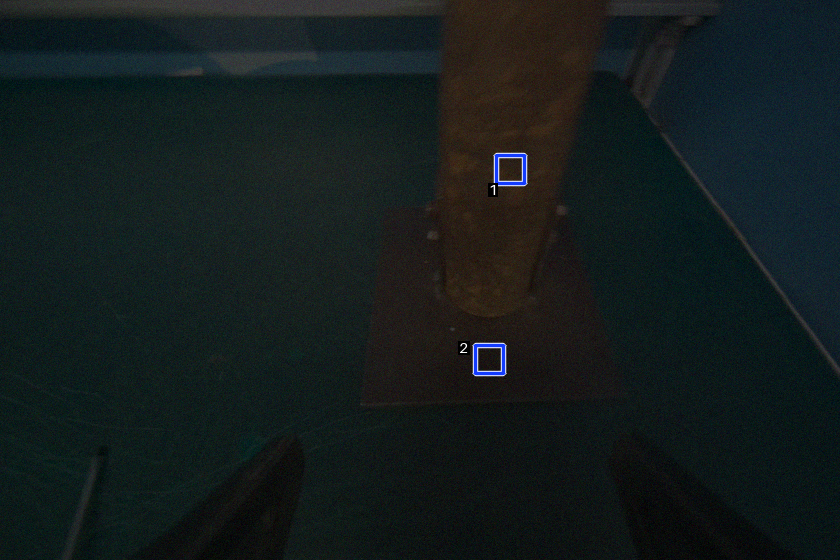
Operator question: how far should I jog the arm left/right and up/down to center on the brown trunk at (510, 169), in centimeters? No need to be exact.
right: 2 and up: 6
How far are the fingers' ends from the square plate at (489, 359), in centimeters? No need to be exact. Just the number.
10
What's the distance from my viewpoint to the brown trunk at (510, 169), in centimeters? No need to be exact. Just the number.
12
